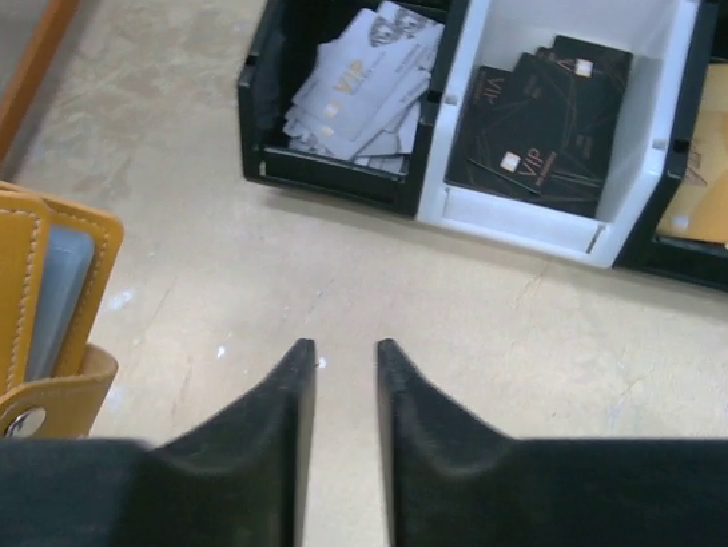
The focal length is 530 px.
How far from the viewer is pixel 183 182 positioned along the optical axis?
15.38 inches

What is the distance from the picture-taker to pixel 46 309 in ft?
0.416

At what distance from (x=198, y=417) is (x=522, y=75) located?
318mm

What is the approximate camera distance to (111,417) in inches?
14.11

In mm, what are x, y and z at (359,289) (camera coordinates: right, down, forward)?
(-3, 11, 361)

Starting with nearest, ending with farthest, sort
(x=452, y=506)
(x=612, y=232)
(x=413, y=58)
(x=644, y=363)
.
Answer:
(x=452, y=506)
(x=612, y=232)
(x=644, y=363)
(x=413, y=58)

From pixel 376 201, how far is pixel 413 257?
50 mm

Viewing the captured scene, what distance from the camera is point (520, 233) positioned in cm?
32.4

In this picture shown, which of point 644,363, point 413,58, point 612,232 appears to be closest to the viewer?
point 612,232

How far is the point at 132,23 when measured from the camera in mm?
424

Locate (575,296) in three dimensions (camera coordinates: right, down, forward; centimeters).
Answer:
(13.8, 1.5, 34.6)

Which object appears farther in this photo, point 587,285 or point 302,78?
point 302,78

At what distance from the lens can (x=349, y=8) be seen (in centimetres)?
39.1

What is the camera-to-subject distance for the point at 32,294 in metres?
0.117

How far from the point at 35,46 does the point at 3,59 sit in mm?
58

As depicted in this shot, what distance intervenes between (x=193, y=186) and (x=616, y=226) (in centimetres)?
28.7

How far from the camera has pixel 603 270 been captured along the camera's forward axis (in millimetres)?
348

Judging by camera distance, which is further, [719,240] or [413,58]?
[413,58]

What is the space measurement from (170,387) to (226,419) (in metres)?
0.298

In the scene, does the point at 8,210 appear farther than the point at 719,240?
No

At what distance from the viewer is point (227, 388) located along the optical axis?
0.355 metres

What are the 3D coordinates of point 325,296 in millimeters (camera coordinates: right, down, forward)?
(-27, 16, 362)

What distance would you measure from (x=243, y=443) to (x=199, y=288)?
31.2 cm
